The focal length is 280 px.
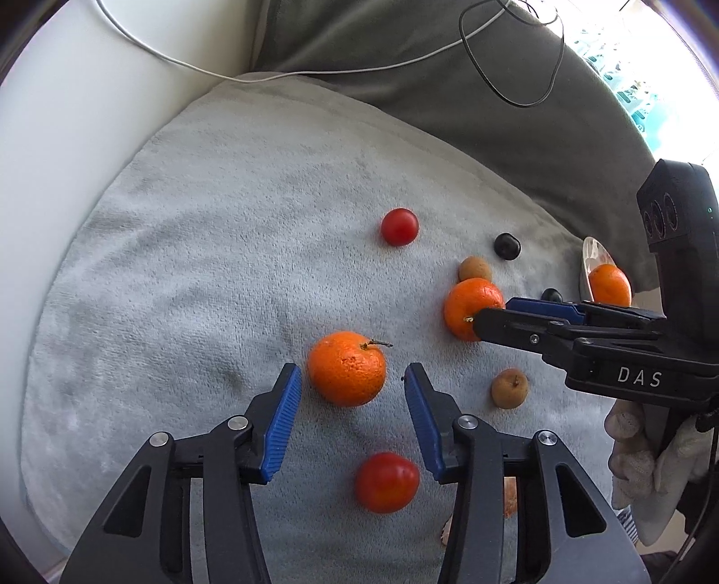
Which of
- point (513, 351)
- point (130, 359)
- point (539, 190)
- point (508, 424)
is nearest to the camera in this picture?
point (130, 359)

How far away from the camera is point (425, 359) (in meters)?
0.16

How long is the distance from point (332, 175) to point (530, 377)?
0.730 feet

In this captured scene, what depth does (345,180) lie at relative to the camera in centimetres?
19.1

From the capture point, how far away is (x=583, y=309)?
0.459ft

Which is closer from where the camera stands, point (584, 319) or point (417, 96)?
point (584, 319)

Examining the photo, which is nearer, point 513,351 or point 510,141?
point 513,351

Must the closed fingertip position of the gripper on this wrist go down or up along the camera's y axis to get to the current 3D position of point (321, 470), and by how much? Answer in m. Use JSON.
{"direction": "down", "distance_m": 0.053}

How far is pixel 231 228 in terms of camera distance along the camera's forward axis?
0.497 ft

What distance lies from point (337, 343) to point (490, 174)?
0.27 m

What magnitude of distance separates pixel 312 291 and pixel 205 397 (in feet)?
0.27

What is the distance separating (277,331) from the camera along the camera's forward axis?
13.9 cm

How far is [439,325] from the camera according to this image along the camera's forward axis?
175 millimetres

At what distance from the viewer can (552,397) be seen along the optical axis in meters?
0.19

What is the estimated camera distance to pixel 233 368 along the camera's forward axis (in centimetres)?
12.5

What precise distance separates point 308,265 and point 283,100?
0.18 metres

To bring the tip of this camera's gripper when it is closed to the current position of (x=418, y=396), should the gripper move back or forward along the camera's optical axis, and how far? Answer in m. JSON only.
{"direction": "back", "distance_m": 0.036}

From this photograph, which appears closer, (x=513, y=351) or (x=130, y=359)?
(x=130, y=359)

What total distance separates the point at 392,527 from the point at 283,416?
10.5cm

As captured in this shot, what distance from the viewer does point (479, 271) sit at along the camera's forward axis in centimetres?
18.1

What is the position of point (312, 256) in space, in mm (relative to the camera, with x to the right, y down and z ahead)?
(-25, -25, 162)

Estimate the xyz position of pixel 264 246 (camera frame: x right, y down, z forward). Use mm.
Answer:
(-53, -30, 155)

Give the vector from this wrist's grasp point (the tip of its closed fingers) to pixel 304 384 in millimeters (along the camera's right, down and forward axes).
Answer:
(-25, 9, 3)

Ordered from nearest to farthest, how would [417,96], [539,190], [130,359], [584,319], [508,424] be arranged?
[130,359]
[584,319]
[508,424]
[417,96]
[539,190]

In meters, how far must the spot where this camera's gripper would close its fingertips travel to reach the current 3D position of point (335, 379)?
0.02

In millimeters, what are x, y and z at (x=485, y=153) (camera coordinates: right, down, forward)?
(166, -182, 285)

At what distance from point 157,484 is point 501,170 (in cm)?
41.0
